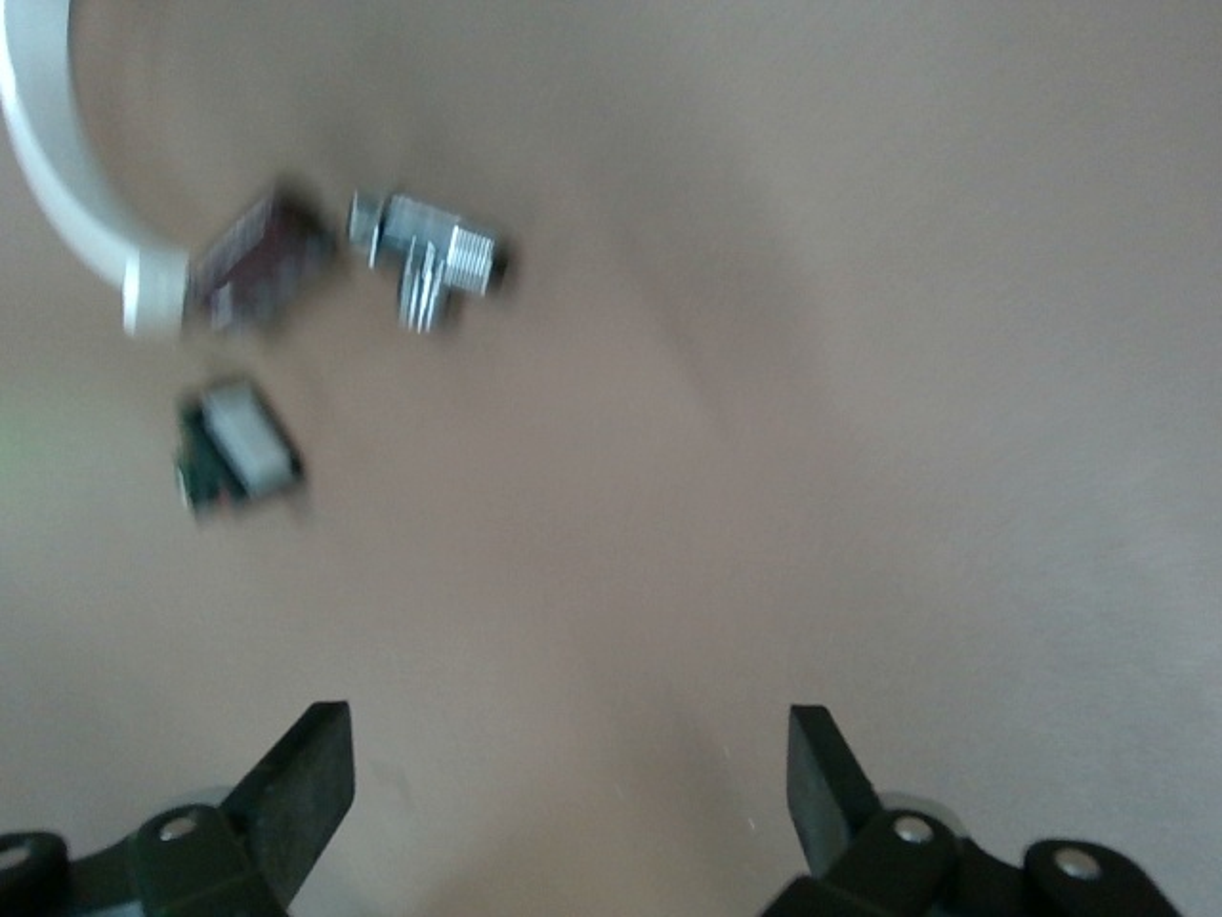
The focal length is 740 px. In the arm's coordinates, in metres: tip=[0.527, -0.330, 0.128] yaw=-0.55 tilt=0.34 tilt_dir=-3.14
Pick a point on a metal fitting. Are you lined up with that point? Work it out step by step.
Metal fitting: at (432, 249)
Where the gripper would land: (691, 537)
Error right in the picture ≈ -0.092 m
Error up in the picture ≈ 0.110 m
Picture right, in the arm's axes = (cos(yaw), sin(yaw)) = (cos(-0.55), sin(-0.55)) = (0.853, -0.523)
Picture up, in the arm's axes = (-sin(yaw), cos(yaw)) = (0.523, 0.853)
Move = error right × picture right + error up × picture up = -0.092 × (0.853, -0.523) + 0.110 × (0.523, 0.853) = (-0.021, 0.142) m
Target = tip + move = (0.527, -0.330) + (-0.021, 0.142) = (0.506, -0.188) m
Distance to move = √((-0.021)² + 0.142²) = 0.144 m
Lined up (within 0.02 m)? 0.144 ≥ 0.02, so no
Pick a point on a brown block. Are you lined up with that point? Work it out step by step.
Brown block: at (258, 256)
Where the gripper would land: (691, 537)
Error right in the picture ≈ -0.168 m
Error up in the picture ≈ 0.109 m
Picture right, in the arm's axes = (cos(yaw), sin(yaw)) = (cos(-0.55), sin(-0.55)) = (0.853, -0.523)
Picture up, in the arm's axes = (-sin(yaw), cos(yaw)) = (0.523, 0.853)
Move = error right × picture right + error up × picture up = -0.168 × (0.853, -0.523) + 0.109 × (0.523, 0.853) = (-0.086, 0.181) m
Target = tip + move = (0.527, -0.330) + (-0.086, 0.181) = (0.441, -0.149) m
Distance to move = √((-0.086)² + 0.181²) = 0.200 m
Lined up (within 0.02 m)? 0.200 ≥ 0.02, so no
